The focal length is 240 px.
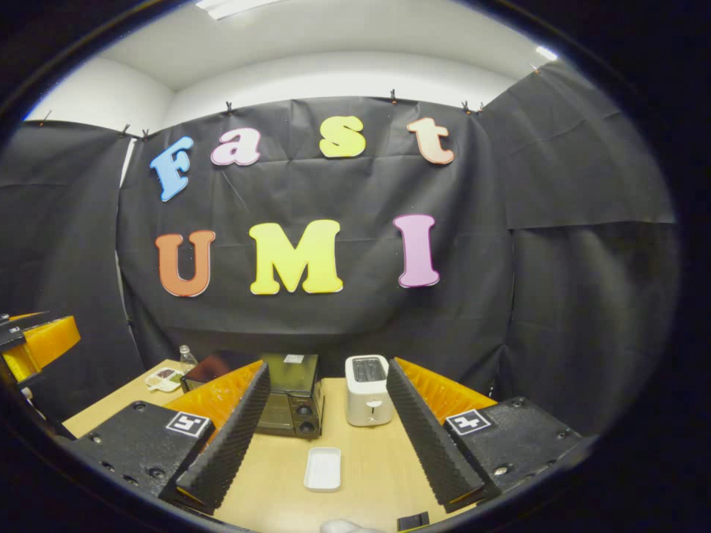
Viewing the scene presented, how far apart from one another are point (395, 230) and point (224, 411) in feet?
2.756

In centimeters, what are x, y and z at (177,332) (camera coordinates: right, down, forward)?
(-75.2, 32.3, 76.8)

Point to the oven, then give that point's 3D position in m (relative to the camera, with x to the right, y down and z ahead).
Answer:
(287, 403), at (-0.132, 0.331, 0.411)

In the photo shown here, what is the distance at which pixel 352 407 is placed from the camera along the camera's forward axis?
0.484 meters

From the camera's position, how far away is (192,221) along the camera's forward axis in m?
0.776

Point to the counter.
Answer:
[364,466]

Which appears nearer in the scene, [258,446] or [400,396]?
[400,396]

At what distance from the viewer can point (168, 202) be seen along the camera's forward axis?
29.87 inches

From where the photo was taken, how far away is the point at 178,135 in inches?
28.71

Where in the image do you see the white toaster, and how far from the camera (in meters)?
(369, 400), 0.475 meters

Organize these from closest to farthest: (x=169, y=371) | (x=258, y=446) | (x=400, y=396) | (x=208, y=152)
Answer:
(x=400, y=396) → (x=258, y=446) → (x=169, y=371) → (x=208, y=152)

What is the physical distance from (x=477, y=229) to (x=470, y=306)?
348 mm

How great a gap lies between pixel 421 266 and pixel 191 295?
0.912 metres

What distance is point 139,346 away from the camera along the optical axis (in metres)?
0.759

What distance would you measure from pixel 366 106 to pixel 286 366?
118.6 cm

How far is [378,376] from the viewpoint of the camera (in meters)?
0.537

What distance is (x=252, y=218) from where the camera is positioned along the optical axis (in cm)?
82.1

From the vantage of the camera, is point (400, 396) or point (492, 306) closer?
point (400, 396)

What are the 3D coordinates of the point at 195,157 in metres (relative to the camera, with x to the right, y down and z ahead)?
(-0.678, -0.564, 0.764)

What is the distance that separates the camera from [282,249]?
84.0 cm

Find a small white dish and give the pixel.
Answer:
(324, 468)
